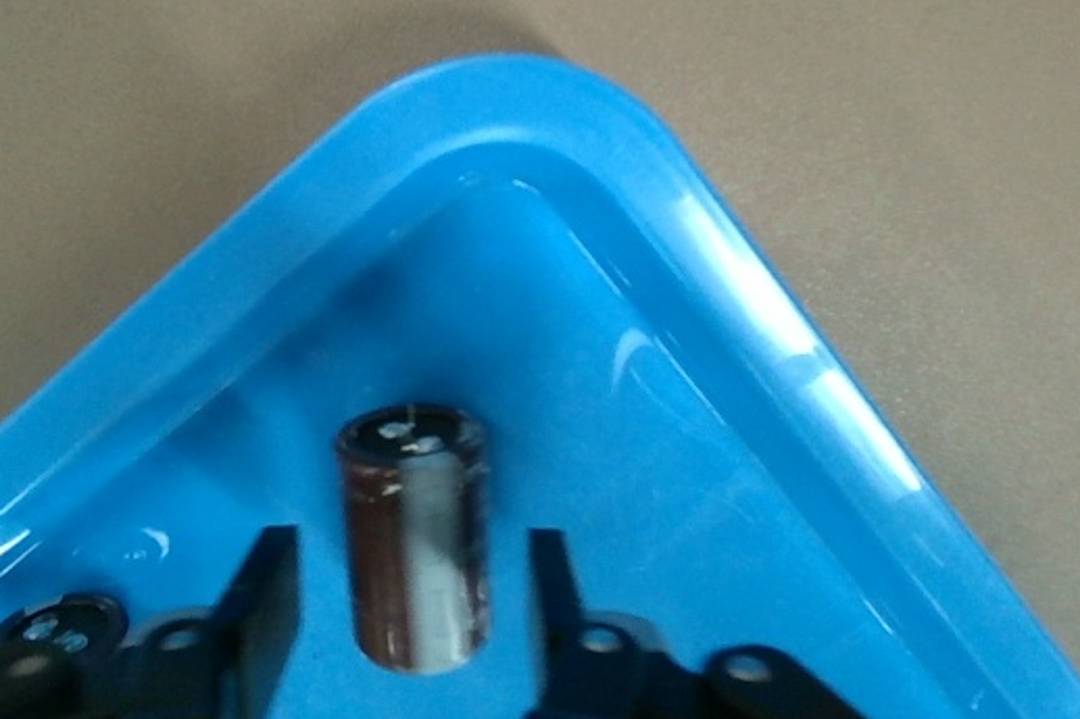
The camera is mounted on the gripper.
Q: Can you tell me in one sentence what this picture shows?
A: A robot gripper's two dark fingers reach over a tray on a plain brownish surface, with a cylindrical capacitor between them and a similar round part partly hidden at the lower left.
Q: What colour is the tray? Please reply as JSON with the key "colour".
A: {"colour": "blue"}
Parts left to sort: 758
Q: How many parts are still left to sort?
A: There are 758 parts left to sort.
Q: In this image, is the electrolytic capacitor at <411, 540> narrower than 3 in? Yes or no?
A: Yes
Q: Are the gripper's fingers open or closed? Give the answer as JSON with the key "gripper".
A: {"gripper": "open"}
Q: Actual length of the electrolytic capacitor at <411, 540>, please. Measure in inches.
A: 2.1
